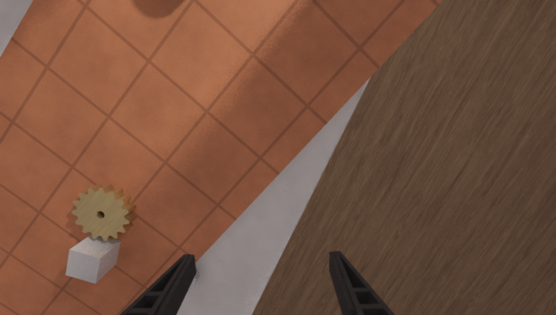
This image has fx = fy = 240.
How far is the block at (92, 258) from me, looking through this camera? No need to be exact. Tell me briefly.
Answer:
The range from the camera to the block at (92, 258) is 20cm.
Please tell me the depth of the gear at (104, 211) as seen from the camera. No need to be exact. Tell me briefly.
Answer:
The distance between the lens and the gear at (104, 211) is 20cm.
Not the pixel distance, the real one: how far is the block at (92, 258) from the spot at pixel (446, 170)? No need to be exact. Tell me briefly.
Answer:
The distance from the block at (92, 258) to the spot at pixel (446, 170) is 119cm.
